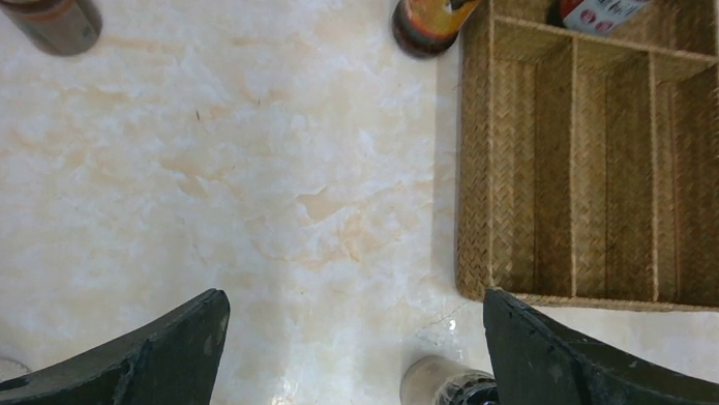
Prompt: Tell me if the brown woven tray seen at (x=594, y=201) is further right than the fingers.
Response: yes

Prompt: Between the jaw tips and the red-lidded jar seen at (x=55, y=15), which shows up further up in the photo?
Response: the red-lidded jar seen at (x=55, y=15)

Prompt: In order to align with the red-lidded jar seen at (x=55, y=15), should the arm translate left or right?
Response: left

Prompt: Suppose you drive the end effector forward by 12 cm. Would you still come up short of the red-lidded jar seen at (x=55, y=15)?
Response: yes

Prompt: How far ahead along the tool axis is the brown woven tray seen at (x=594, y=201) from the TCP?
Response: around 25.0 cm

